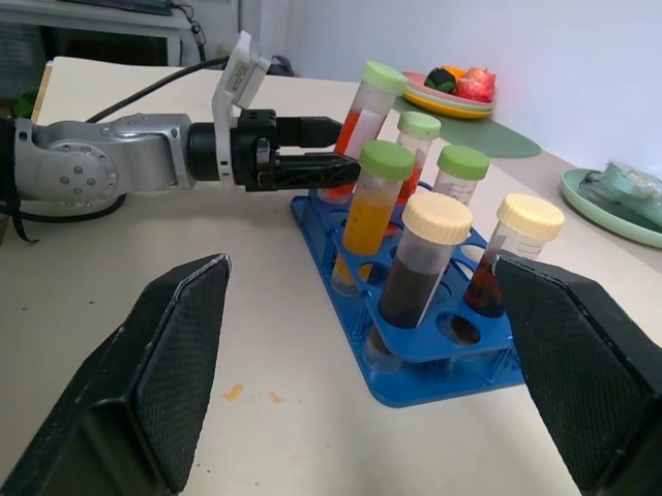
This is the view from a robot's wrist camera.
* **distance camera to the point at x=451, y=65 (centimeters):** 87
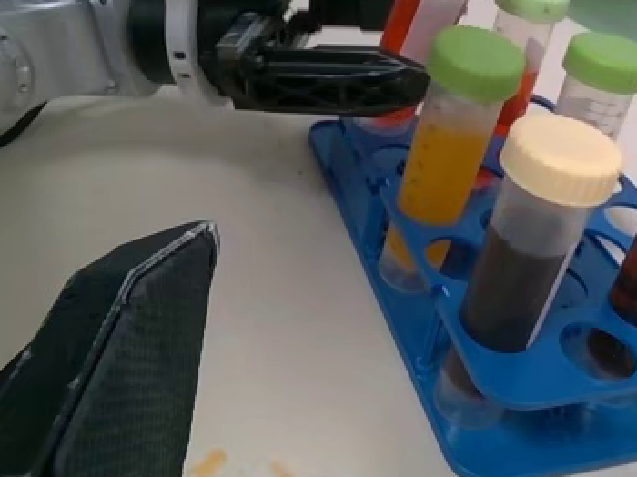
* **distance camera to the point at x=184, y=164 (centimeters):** 37
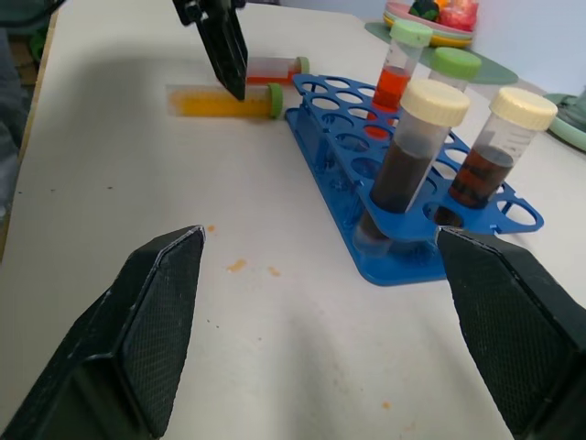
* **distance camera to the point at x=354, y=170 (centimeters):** 26
